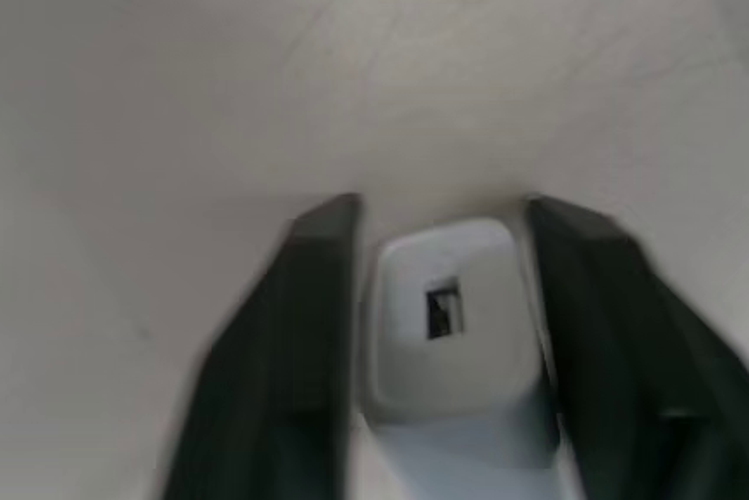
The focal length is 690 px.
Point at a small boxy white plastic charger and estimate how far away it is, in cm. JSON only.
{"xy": [448, 330], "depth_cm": 9.3}
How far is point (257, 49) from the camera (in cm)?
9.1
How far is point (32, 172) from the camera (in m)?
0.100
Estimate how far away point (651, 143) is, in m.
0.097
